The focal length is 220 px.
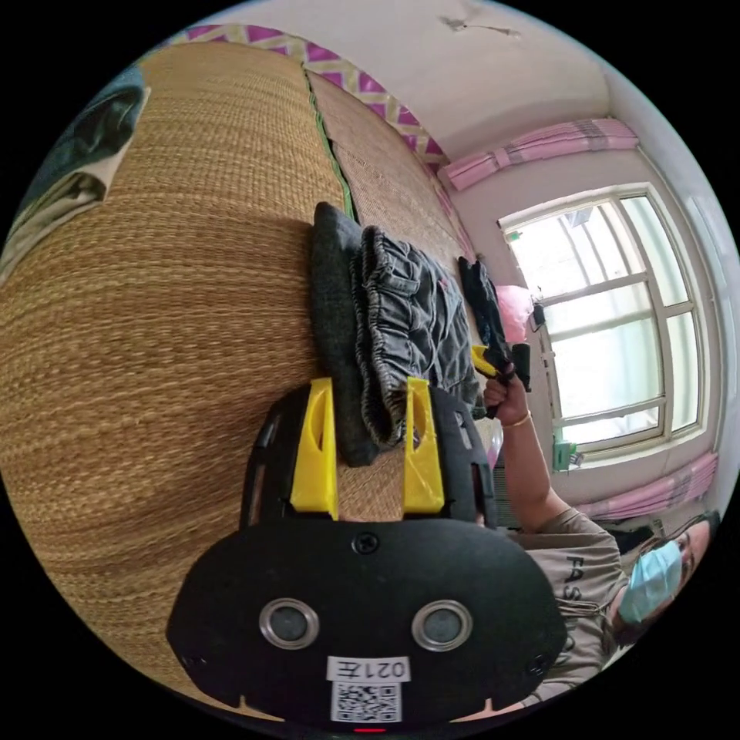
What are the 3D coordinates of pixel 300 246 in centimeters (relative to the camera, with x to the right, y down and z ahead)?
(-7.2, -12.7, 18.6)

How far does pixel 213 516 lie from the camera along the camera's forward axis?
96 mm

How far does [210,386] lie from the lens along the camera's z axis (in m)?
0.114

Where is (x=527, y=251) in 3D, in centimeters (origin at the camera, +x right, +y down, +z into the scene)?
(124.0, -98.4, 130.2)

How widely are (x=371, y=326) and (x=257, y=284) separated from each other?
0.322 ft

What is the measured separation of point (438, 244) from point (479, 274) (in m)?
0.206

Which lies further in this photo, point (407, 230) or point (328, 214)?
point (407, 230)

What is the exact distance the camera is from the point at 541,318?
126.7cm

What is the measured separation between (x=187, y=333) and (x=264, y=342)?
0.055 m

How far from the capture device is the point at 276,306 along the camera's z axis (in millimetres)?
160

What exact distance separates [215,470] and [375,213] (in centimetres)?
42.8

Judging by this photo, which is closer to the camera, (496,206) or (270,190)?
(270,190)

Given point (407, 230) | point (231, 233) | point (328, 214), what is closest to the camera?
point (231, 233)

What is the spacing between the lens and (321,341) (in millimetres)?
177

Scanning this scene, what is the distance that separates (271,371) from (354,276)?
10.9 cm

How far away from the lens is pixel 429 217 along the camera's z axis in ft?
2.089

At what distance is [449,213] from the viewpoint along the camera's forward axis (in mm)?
1080

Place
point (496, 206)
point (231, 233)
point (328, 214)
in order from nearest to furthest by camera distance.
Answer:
point (231, 233) < point (328, 214) < point (496, 206)

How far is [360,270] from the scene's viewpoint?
7.23 inches

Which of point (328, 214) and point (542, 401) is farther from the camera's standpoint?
point (542, 401)

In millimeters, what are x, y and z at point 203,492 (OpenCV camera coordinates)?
(-102, 71, 95)

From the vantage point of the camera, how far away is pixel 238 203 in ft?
0.450

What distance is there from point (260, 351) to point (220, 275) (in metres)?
0.065
